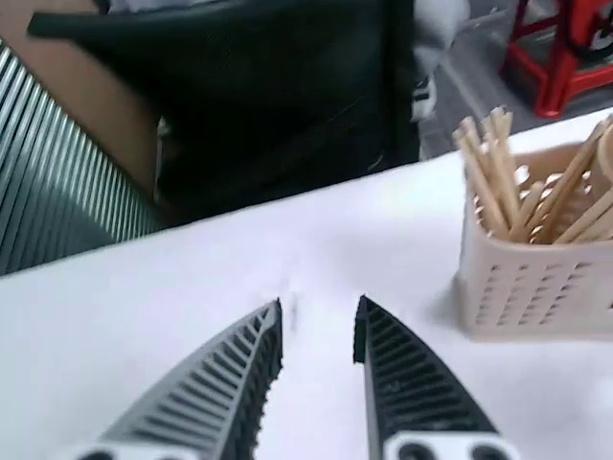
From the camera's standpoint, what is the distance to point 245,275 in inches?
16.25

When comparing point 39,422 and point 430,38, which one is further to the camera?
point 430,38

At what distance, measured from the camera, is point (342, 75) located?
554 millimetres

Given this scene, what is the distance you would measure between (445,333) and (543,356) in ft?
0.233

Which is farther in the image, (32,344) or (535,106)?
(535,106)

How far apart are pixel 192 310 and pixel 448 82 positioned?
1.499m

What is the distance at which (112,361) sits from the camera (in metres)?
0.394

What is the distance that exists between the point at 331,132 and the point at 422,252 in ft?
0.973

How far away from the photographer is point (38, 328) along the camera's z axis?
0.425 metres

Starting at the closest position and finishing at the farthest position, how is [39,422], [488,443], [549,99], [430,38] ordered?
[488,443]
[39,422]
[430,38]
[549,99]

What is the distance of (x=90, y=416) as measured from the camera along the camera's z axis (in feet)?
1.225

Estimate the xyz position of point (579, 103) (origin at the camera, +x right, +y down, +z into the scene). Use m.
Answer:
(0.920, -0.395, 1.420)

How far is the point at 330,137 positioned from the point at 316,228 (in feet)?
0.839

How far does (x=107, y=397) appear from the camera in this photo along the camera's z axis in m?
0.379

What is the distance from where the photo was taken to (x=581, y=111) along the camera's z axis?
1.405 meters

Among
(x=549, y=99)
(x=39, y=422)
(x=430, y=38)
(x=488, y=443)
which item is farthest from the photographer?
(x=549, y=99)

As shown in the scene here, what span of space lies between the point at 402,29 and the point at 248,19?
18.6 centimetres

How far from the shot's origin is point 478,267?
0.874ft

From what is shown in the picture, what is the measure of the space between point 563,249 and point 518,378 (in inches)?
5.60

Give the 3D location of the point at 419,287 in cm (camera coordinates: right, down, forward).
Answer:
(10.6, 5.4, 37.8)

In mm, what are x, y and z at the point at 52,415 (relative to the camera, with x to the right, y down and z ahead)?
(-213, 165, 379)

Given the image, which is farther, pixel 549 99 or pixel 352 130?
pixel 549 99

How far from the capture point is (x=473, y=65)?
5.358ft
